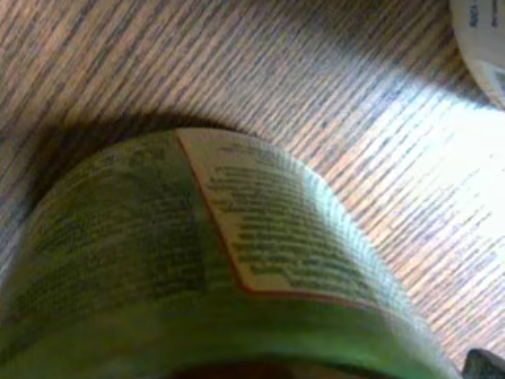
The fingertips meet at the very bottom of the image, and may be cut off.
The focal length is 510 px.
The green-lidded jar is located 5.7 centimetres from the end effector's fingertips.
